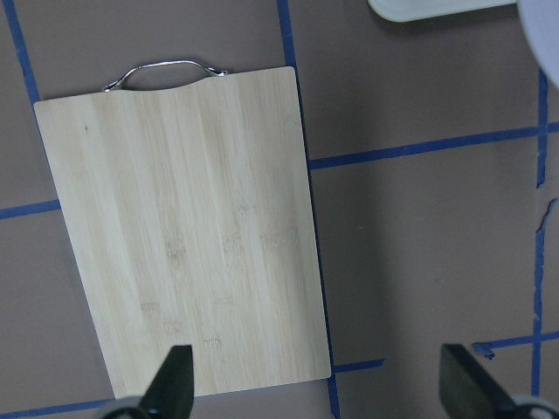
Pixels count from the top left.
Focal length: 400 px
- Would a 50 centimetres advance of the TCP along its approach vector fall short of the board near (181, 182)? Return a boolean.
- False
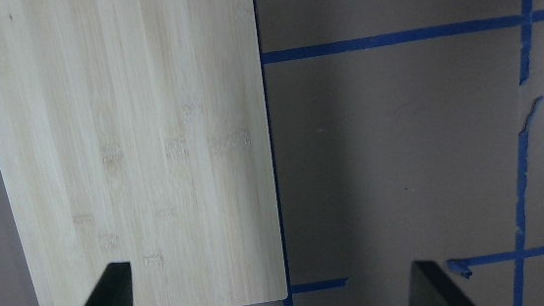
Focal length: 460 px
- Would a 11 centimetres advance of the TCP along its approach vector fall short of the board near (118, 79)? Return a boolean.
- True
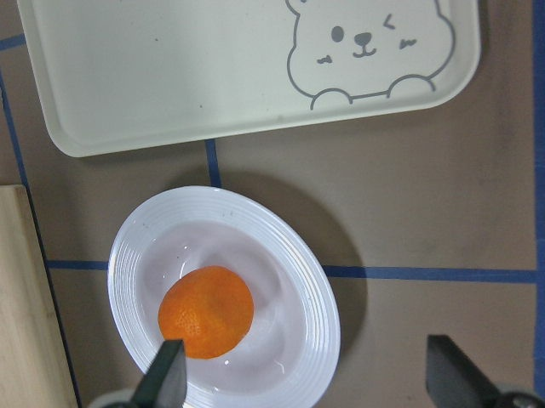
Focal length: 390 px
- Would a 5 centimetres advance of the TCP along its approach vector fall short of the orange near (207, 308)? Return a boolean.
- True
